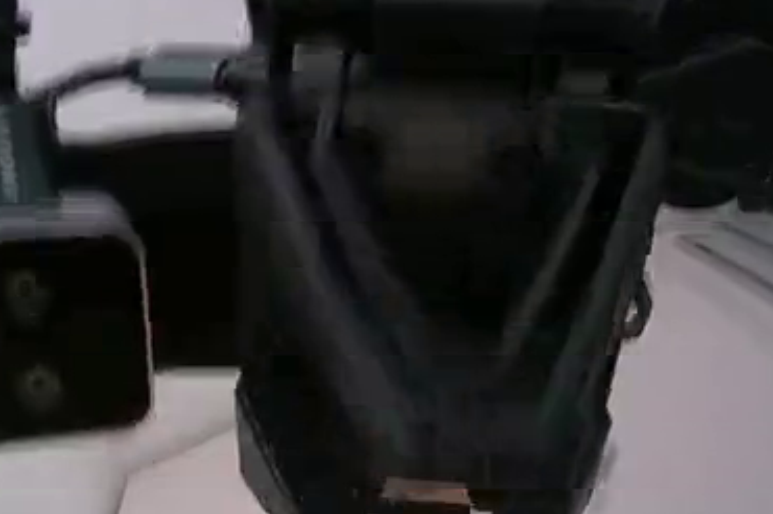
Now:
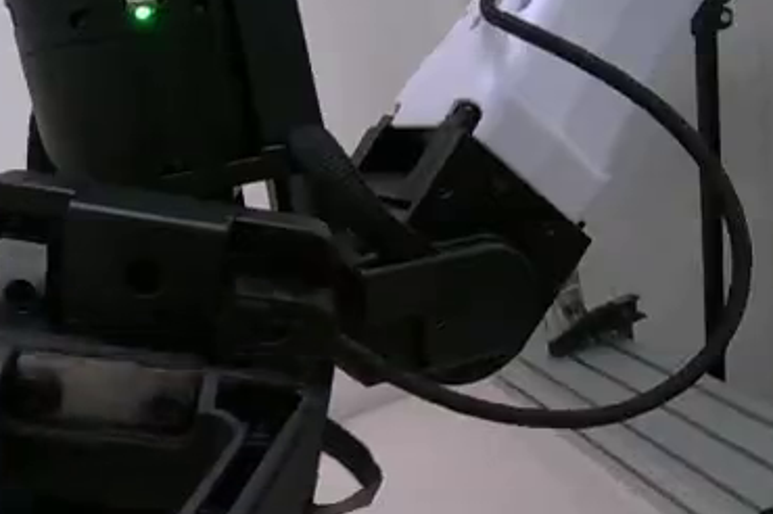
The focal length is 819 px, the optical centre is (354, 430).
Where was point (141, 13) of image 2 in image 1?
out of view
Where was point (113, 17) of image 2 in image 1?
out of view
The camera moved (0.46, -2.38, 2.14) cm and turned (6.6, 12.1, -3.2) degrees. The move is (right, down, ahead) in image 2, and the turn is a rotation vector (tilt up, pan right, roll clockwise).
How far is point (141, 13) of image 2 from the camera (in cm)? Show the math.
Match in image 1: out of view, so can't triangulate
Estimated depth ≈ 19.0 cm
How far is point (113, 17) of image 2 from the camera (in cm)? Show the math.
Match in image 1: out of view, so can't triangulate
Estimated depth ≈ 18.9 cm
